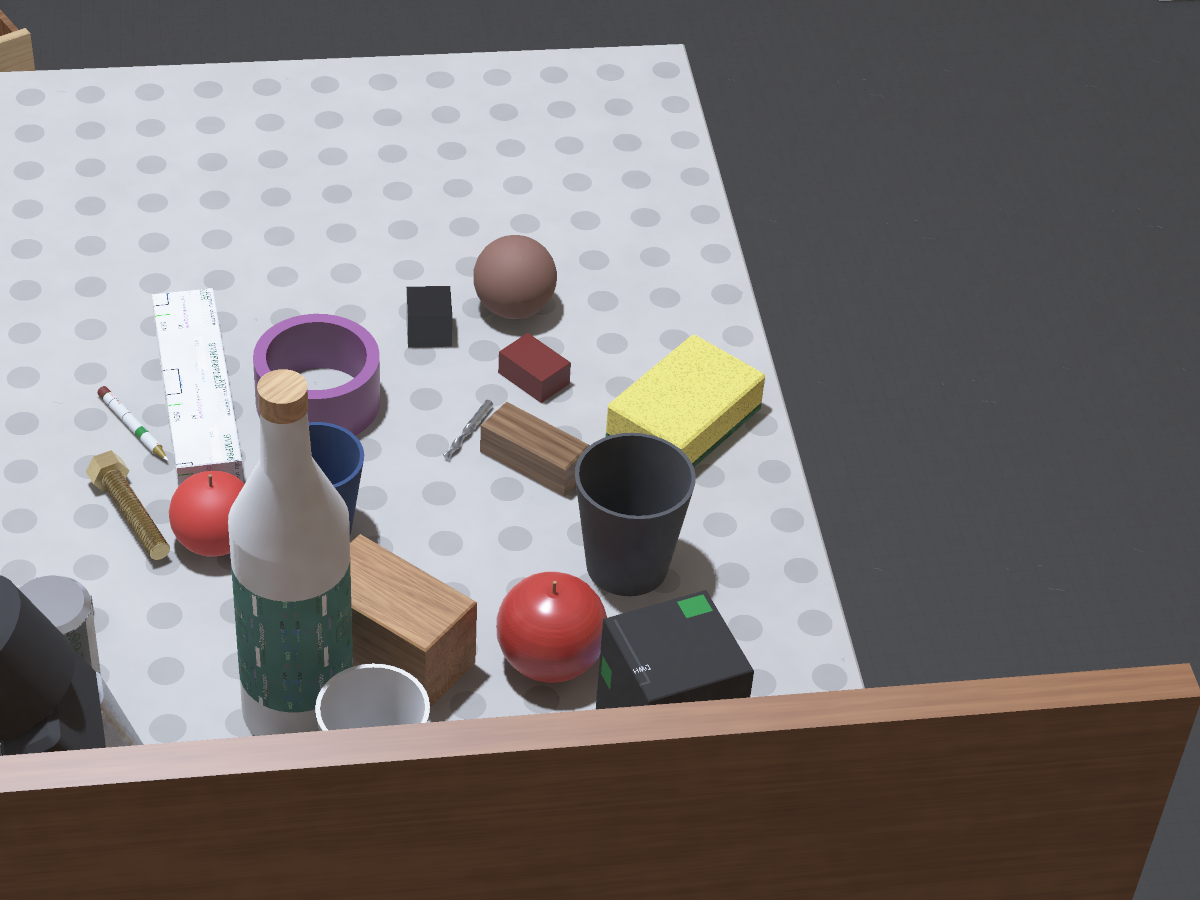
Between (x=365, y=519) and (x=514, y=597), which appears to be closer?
(x=514, y=597)

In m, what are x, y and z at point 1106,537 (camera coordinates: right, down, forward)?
(0.603, 0.104, 2.991)

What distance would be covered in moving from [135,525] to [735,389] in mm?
461

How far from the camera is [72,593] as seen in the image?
160.3 cm

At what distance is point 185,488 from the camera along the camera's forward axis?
1786mm

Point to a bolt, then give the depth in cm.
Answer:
(115, 482), 183.4 cm

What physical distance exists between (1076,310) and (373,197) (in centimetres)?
142.5

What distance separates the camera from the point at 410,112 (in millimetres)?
2196

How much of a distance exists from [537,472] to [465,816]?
2.462 feet

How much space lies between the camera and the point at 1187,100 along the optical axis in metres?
3.623

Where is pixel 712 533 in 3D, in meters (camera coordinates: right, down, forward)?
(0.083, 0.062, 1.855)

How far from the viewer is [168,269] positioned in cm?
203.2

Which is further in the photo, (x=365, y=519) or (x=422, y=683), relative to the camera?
(x=365, y=519)

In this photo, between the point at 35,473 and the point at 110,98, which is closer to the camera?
the point at 35,473

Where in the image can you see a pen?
(131, 421)

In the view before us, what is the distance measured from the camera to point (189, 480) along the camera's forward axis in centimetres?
179.2

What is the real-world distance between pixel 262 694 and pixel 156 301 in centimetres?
41.6

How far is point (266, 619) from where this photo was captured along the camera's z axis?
5.254 ft

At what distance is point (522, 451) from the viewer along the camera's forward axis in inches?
73.62
